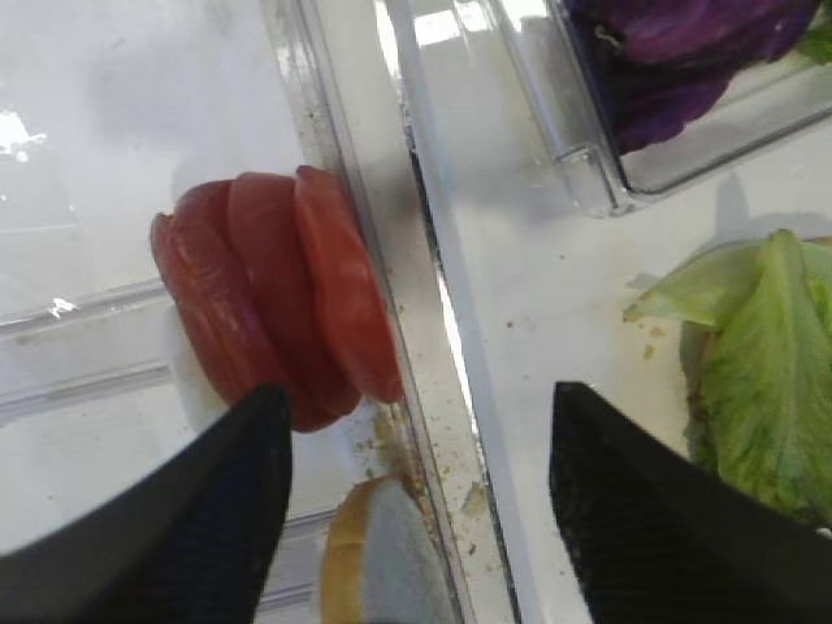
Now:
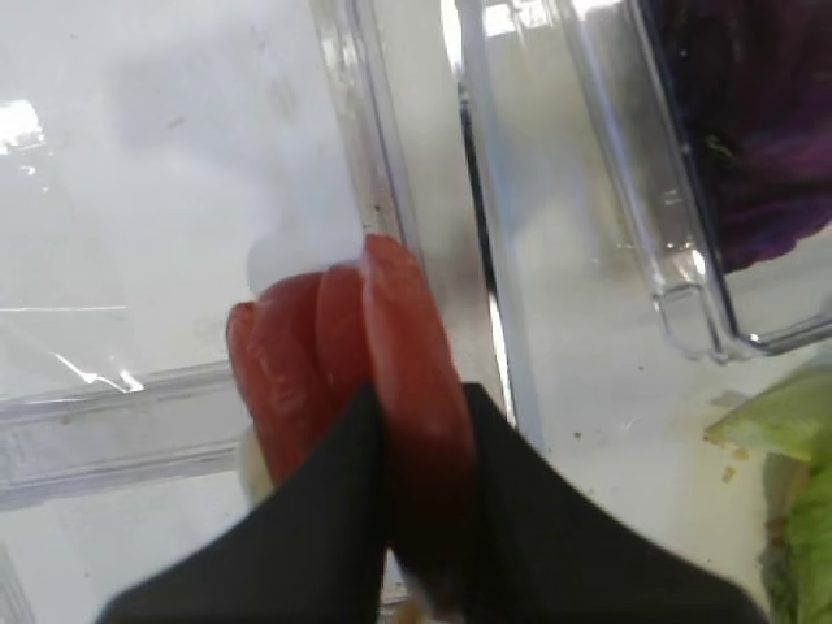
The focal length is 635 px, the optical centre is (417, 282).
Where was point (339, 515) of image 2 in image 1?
on the gripper
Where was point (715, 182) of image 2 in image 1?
[611, 71]
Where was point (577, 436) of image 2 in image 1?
[509, 325]
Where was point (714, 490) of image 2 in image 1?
[635, 369]
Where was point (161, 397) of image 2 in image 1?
[116, 311]
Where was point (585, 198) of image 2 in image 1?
[501, 98]
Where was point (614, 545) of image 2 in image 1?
on the gripper
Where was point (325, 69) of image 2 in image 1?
out of view
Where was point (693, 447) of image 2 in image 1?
[614, 329]
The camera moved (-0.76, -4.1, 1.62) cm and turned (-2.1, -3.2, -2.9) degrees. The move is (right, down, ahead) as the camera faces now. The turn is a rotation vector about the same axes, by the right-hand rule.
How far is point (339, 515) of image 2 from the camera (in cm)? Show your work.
In image 1: it moves with the camera, so can't triangulate
Estimated depth ≈ 7.4 cm
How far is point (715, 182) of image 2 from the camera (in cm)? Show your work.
In image 1: (611, 71)
Lens distortion: small
Corrected for the turn = (611, 71) rotated by (2.1, 3.2, 2.9) degrees = (665, 52)
Parallax in y = 52 − 182 = -130 px
Pixels from centre = 52 − 282 = -230 px
Depth = (focal length × move down − pixels from centre × move ahead) ÷ parallax = (635 × (-4.1) − (-230) × 1.62) ÷ (-130) = (-2603.5 − (-372.6)) ÷ (-130) = -2230.9 ÷ (-130) = 17.2 cm
